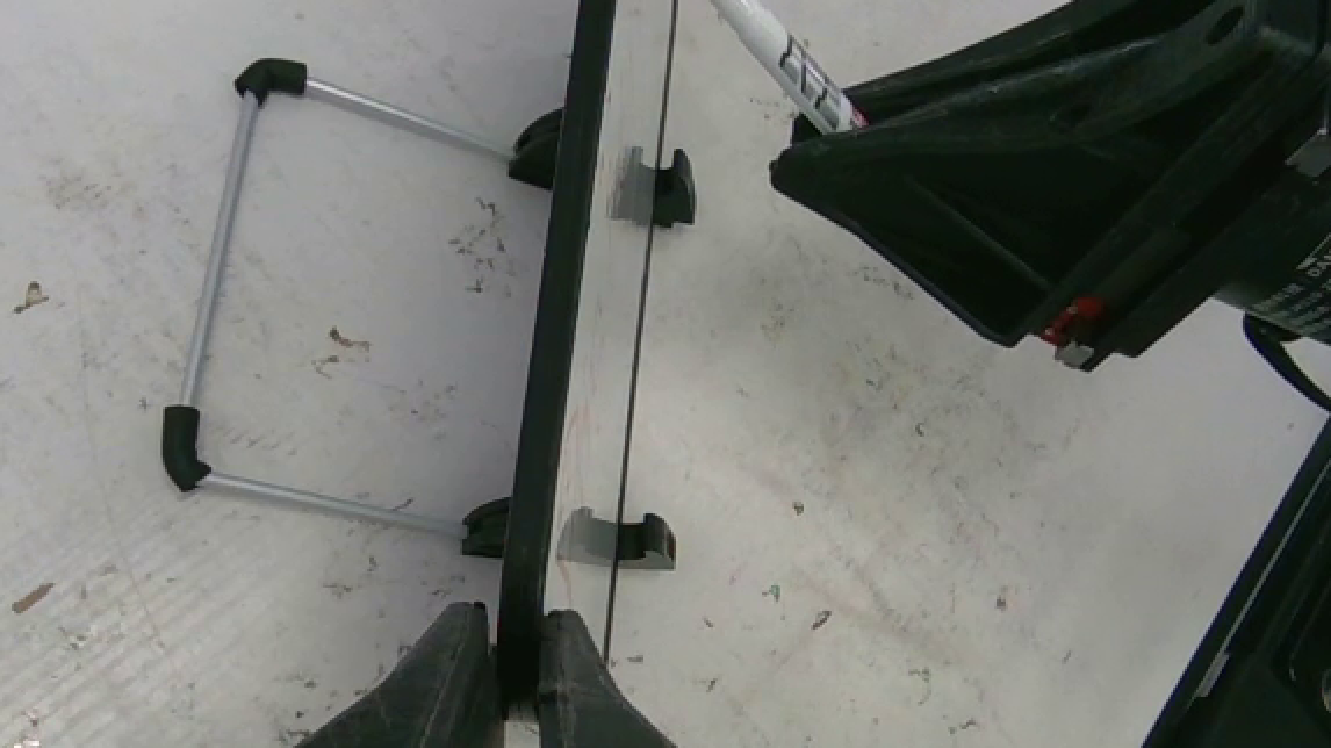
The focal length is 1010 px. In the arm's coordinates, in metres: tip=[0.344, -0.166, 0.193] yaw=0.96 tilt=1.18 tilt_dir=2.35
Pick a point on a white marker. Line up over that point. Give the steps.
White marker: at (814, 94)
Where the gripper would land: (309, 702)
Offset right in the image ~ 0.095 m
Offset up in the image ~ 0.151 m
Image right, in the arm's axes = (cos(yaw), sin(yaw)) = (cos(0.96), sin(0.96)) = (0.574, 0.819)
Image up, in the arm's axes = (-sin(yaw), cos(yaw)) = (-0.819, 0.574)
Move = offset right * image right + offset up * image up = 0.095 * (0.574, 0.819) + 0.151 * (-0.819, 0.574) = (-0.069, 0.164) m
Goal = tip + move = (0.344, -0.166) + (-0.069, 0.164) = (0.275, -0.002) m
Distance to move = sqrt((-0.069)**2 + 0.164**2) = 0.178 m
Already lined up (within 0.02 m)? 0.178 >= 0.02, so no
